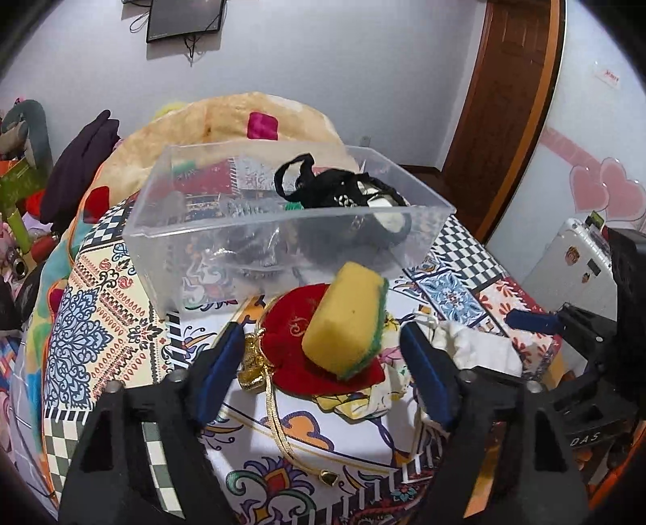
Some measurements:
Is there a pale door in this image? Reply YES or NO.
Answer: NO.
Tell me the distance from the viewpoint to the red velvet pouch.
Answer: About 12.5 cm.
